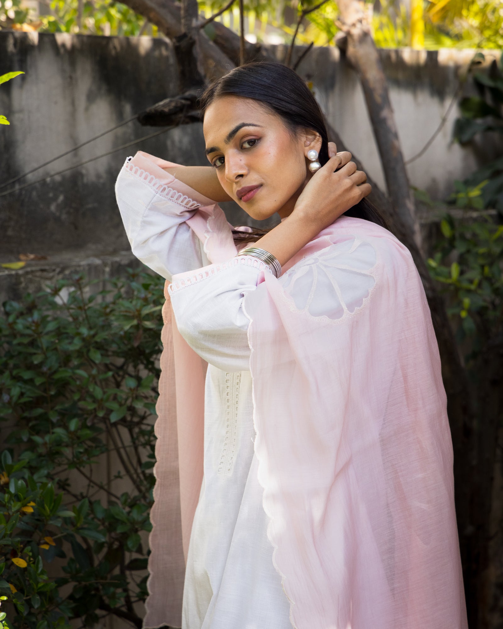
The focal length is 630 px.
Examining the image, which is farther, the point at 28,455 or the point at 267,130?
the point at 28,455

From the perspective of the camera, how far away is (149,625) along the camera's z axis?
6.42 feet

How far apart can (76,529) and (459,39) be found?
587 centimetres

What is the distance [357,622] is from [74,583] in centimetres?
161

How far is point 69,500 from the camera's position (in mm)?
2680

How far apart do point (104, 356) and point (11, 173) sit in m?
1.14

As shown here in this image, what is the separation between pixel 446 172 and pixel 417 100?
0.51m

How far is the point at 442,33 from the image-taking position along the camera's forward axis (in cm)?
686

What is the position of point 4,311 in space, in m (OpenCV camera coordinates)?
(-1.02, -0.01, 2.60)

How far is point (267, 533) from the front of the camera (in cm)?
129

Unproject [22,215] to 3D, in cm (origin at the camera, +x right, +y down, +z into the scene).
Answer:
(-109, -47, 300)

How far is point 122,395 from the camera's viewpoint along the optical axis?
94.0 inches

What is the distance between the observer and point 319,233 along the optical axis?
150 centimetres

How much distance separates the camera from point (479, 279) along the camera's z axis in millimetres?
3572

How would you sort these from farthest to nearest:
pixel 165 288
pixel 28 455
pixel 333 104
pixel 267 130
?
pixel 333 104 → pixel 28 455 → pixel 165 288 → pixel 267 130

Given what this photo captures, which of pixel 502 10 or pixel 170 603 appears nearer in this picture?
pixel 170 603

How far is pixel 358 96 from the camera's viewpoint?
3869mm

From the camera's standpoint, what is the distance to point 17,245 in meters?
3.00

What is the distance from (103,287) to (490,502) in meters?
2.28

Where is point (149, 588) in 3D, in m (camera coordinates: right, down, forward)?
(-0.32, 0.85, 1.95)

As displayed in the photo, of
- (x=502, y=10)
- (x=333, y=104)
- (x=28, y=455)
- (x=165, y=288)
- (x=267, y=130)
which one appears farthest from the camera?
(x=502, y=10)

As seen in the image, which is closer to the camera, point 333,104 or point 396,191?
point 396,191

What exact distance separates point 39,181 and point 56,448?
1.39 m
